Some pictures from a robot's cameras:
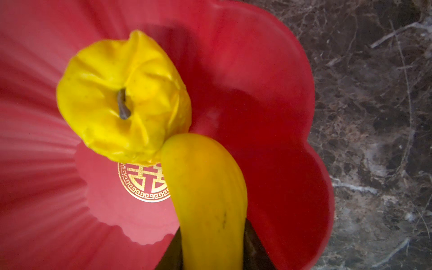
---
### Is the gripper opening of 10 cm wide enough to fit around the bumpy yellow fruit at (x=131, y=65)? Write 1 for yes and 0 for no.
1

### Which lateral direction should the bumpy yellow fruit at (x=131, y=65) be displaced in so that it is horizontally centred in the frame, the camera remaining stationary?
Right

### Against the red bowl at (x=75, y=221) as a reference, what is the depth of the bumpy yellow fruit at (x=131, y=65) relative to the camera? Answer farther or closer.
Closer

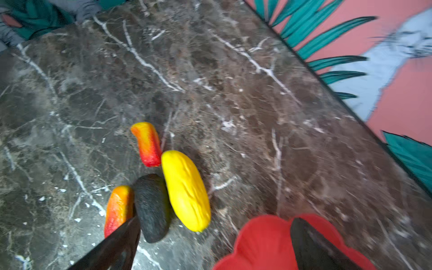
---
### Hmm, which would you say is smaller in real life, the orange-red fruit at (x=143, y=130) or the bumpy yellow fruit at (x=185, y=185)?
The orange-red fruit

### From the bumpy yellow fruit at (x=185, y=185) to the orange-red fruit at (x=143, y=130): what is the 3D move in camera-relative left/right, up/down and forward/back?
Left: 7.9 cm / up: 7.8 cm / forward: 3.4 cm

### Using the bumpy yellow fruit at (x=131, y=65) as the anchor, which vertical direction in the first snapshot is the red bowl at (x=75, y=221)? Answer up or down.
Down

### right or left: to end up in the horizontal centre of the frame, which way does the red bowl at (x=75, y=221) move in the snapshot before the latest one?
Right

